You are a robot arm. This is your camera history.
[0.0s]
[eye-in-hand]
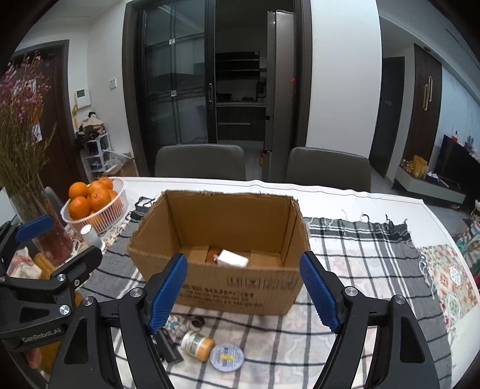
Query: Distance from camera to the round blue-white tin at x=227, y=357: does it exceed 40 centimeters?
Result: No
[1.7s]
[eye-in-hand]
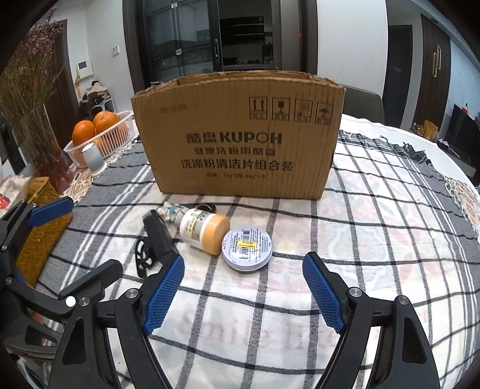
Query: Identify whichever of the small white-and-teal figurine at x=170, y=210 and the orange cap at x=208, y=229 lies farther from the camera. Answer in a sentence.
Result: The small white-and-teal figurine is deeper.
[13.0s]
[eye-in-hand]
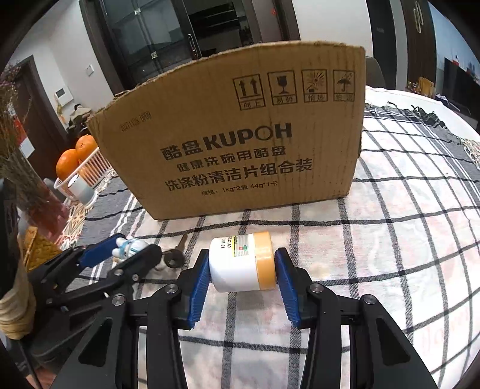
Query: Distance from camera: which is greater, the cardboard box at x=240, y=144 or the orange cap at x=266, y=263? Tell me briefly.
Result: The cardboard box.
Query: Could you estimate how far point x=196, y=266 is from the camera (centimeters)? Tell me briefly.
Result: About 9.6 centimeters.
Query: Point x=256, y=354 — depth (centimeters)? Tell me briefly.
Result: Somewhere near 10.8 centimeters.
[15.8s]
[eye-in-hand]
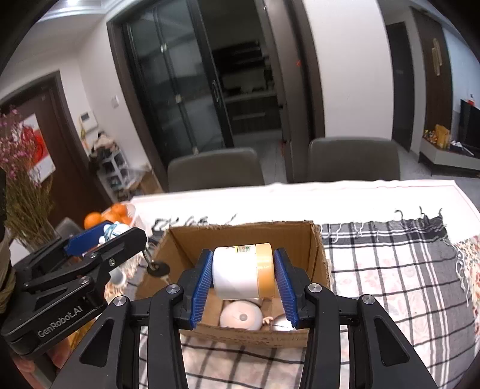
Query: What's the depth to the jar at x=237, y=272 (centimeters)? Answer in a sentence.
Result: That's 10.2 centimeters.
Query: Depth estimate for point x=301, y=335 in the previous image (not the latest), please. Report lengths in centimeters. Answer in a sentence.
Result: I'd estimate 11.0 centimeters.
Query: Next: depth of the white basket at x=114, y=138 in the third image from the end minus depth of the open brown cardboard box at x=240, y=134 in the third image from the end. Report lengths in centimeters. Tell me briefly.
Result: Approximately 20.5 centimeters.
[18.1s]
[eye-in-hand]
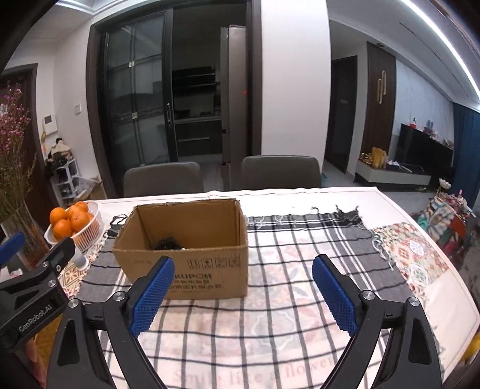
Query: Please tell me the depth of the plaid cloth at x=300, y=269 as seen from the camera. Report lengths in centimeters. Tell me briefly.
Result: Roughly 40.0 centimeters from the viewpoint.
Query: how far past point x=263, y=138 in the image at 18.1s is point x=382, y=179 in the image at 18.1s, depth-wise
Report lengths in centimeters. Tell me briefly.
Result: Something like 67.0 centimeters.
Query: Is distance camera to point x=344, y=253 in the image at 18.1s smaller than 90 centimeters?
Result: Yes
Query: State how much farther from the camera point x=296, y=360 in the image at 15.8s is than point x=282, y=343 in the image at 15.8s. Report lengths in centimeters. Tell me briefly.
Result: About 2.8 centimeters further away.
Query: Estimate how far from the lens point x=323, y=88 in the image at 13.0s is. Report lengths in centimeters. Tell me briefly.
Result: Maybe 9.2 centimeters.
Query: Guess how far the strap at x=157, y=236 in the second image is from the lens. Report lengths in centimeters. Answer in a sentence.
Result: I'd estimate 17.6 centimeters.
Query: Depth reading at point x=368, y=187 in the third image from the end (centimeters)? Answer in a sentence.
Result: It's about 17.7 centimeters away.
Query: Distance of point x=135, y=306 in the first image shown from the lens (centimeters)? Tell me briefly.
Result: Depth: 6.2 centimeters.
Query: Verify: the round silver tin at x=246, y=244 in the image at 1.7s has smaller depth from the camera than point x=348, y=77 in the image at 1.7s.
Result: Yes
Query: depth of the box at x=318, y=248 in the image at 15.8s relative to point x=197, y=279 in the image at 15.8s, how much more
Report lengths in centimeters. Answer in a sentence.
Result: The gap is 13.3 centimeters.
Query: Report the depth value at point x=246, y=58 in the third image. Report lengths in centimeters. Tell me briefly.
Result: Approximately 8.1 centimeters.
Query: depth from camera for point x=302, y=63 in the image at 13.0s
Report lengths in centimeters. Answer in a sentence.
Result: That's 8.1 centimeters.
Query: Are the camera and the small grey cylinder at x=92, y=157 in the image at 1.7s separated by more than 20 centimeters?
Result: Yes
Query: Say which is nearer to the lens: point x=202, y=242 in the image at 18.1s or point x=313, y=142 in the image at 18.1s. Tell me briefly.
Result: Should be point x=202, y=242 in the image at 18.1s.
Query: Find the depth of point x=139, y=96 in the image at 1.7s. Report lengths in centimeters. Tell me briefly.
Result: About 15.3 centimeters.
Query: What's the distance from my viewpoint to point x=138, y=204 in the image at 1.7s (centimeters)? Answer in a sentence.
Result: It's about 25.0 centimeters away.
